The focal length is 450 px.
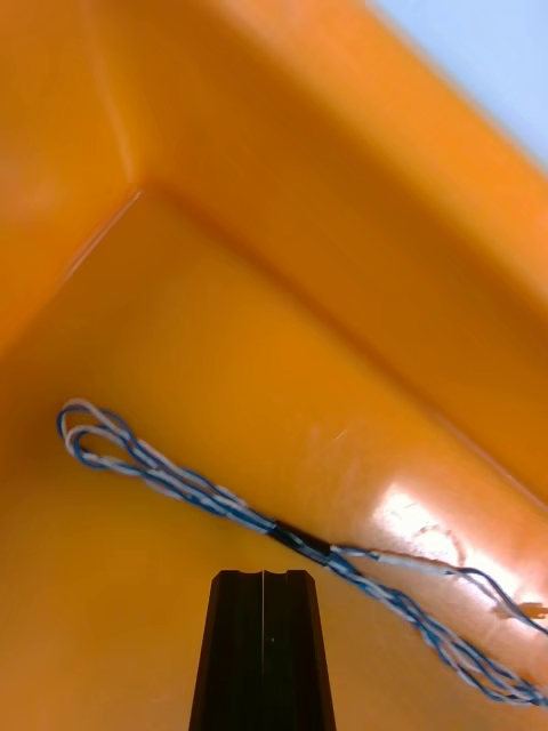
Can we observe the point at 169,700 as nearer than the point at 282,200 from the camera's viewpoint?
No

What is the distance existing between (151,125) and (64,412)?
7.1 cm

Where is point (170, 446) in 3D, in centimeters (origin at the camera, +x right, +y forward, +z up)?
(-2.4, 11.7, -2.1)

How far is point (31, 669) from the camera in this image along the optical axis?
111mm

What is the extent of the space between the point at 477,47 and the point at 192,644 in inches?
7.49

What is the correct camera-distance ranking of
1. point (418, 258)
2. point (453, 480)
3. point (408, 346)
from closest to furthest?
1. point (418, 258)
2. point (408, 346)
3. point (453, 480)

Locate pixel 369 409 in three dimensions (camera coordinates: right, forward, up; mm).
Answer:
(29, 126, -12)

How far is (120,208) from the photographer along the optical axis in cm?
11.5

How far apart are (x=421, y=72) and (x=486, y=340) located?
0.151 feet

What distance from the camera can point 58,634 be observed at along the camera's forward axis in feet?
0.37

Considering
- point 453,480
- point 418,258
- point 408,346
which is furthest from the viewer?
point 453,480

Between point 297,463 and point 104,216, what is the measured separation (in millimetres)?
82

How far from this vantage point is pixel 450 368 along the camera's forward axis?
10.3 cm

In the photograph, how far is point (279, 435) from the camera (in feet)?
0.40

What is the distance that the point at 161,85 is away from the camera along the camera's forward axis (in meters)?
0.08

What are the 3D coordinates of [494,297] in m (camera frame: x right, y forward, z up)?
(0.036, 0.071, 0.011)

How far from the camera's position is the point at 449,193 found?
0.204ft

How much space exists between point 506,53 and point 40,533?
192 millimetres

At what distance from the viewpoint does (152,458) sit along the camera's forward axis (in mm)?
117

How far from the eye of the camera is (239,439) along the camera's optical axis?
0.12 m

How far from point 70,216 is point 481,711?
17.5 centimetres

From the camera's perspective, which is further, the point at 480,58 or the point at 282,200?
the point at 480,58
